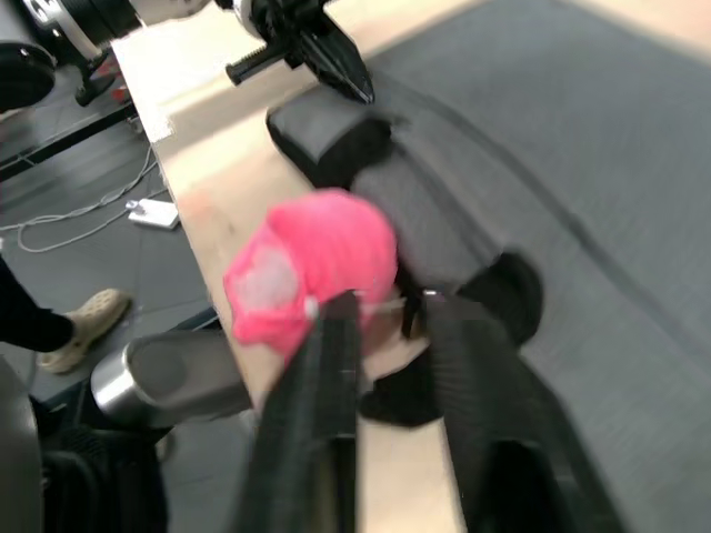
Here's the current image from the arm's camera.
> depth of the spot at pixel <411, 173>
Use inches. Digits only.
10.0
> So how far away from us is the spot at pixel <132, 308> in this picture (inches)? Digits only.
48.3
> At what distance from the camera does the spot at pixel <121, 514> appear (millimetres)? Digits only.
311
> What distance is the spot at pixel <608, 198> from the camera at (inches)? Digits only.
9.1
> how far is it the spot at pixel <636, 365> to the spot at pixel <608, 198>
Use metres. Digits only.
0.093
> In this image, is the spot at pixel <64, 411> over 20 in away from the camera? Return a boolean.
false
